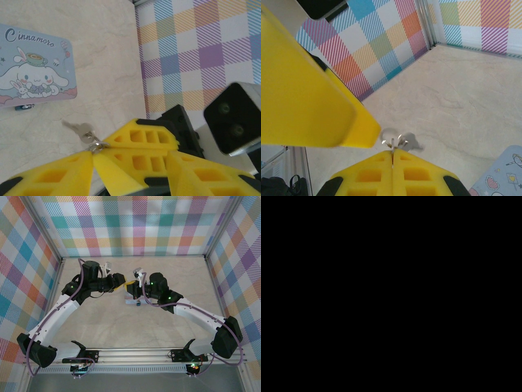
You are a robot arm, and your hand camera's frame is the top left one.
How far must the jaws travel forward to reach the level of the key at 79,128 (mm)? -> 292 mm
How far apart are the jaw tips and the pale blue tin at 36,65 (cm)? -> 27 cm
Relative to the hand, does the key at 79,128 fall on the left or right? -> Left
